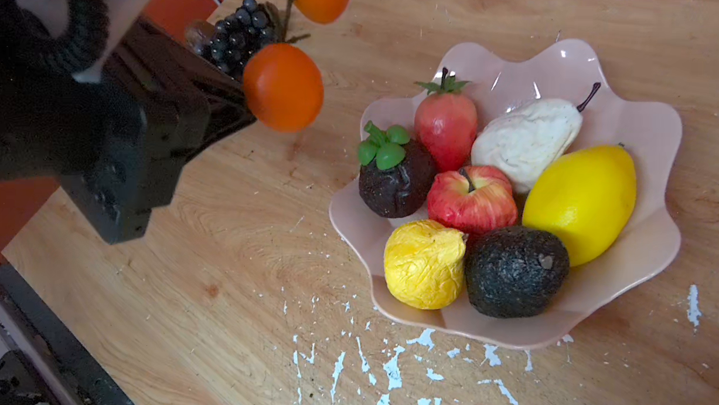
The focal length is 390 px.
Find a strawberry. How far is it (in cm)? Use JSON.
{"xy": [445, 114], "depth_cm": 30.9}
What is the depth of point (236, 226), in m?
0.428
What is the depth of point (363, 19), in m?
0.521
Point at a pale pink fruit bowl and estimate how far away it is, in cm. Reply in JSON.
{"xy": [562, 72], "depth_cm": 32.6}
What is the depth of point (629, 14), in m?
0.404
